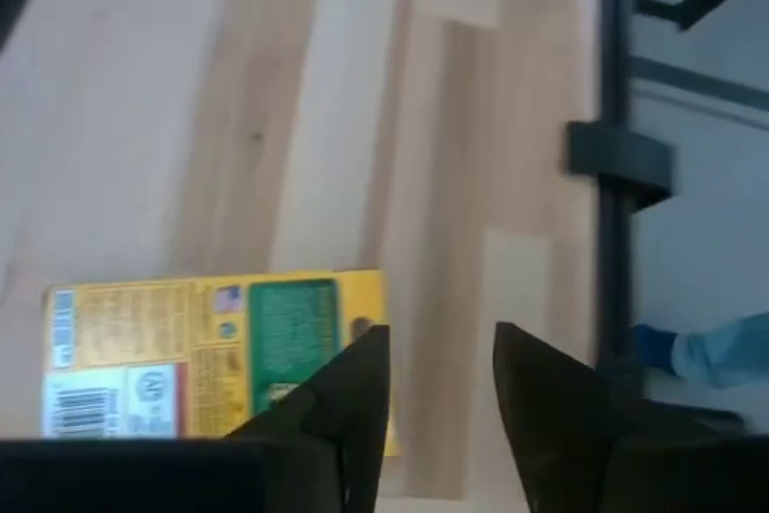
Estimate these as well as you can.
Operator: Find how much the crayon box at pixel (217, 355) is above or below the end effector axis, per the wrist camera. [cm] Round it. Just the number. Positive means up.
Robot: -3
